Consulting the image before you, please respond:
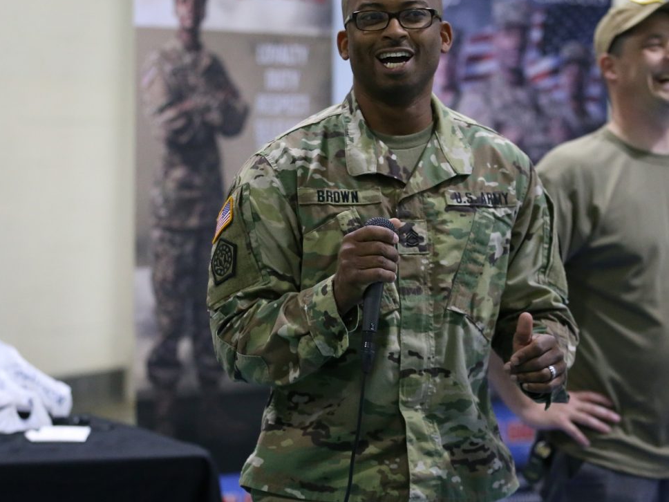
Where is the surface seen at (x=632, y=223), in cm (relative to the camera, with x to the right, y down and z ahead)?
(61, -6, 470)

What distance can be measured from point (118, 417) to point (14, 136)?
5.25 feet

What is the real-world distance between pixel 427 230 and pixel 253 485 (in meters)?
0.42

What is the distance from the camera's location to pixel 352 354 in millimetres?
3119

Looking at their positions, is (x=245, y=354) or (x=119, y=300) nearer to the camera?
(x=245, y=354)

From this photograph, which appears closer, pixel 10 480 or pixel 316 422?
pixel 316 422

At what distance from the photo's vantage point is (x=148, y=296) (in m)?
8.34

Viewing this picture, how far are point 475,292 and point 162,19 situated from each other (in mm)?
4925

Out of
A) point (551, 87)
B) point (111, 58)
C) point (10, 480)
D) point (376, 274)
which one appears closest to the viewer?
point (376, 274)

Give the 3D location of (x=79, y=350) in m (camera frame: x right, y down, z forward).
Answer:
(-1.26, 0.49, 11.48)

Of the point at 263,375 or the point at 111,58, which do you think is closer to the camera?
the point at 263,375

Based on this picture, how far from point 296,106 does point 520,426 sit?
4.97 ft

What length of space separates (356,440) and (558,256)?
594mm

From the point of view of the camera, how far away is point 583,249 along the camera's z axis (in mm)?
4745

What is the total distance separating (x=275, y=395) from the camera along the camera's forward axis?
3.23 metres

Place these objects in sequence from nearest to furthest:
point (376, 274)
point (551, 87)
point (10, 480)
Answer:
point (376, 274) → point (10, 480) → point (551, 87)

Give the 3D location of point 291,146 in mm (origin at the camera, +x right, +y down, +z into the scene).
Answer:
(-59, -146, 3226)

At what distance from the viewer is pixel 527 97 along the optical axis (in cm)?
802

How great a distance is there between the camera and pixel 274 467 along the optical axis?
3.15 metres

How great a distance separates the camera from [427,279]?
3.19m

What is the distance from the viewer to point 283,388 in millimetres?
3174

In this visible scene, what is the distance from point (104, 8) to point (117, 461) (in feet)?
23.1

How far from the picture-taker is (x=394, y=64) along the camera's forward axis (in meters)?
3.10
